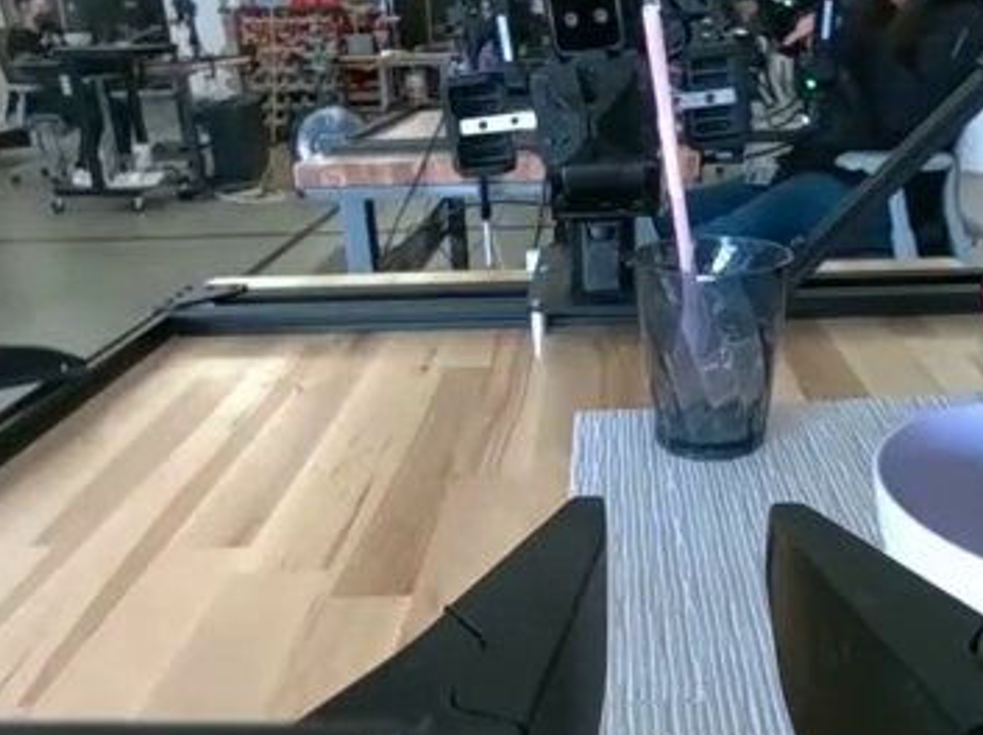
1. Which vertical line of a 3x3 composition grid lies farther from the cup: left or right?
left
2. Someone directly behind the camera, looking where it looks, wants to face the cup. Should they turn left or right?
right
